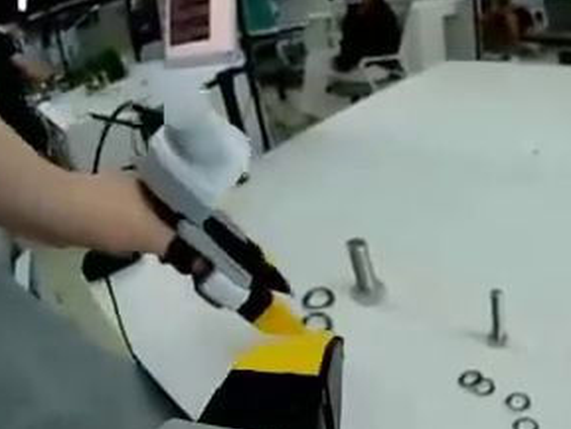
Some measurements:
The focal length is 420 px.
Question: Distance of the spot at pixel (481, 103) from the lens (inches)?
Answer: About 31.3 in.

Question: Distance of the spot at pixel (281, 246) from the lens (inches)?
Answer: About 21.1 in.

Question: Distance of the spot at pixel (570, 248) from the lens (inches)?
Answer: About 14.3 in.

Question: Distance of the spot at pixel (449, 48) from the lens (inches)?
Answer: About 144.0 in.

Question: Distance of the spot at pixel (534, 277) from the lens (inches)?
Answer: About 13.9 in.

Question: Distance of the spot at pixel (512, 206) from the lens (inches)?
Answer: About 18.0 in.

